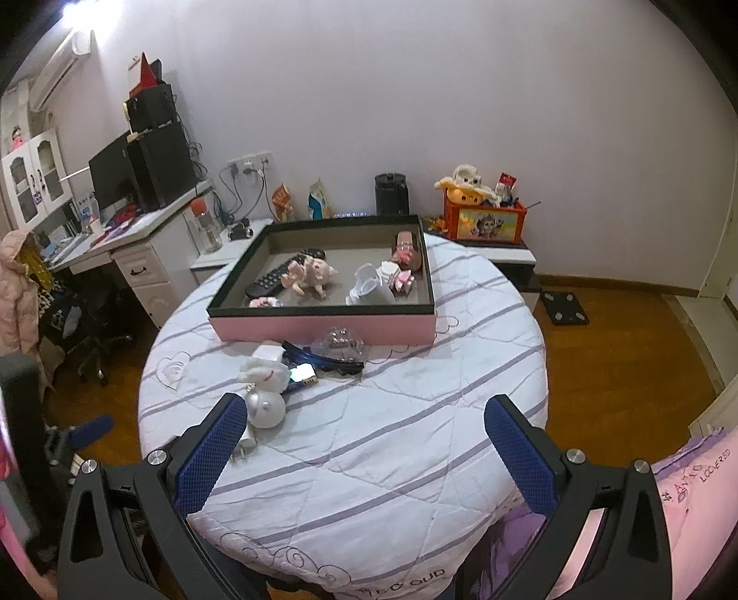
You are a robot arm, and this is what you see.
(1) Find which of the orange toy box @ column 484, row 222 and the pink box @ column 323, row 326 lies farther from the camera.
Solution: The orange toy box is more distant.
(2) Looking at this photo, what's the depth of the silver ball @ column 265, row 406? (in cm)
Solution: Maybe 24.1 cm.
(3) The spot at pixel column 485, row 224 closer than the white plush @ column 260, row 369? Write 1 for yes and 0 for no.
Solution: 0
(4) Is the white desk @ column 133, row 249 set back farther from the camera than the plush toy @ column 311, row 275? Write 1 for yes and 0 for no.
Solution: 1
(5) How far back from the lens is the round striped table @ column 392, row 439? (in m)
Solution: About 0.243 m.
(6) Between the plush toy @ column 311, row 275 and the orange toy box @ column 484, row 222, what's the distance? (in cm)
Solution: I get 88.6 cm.
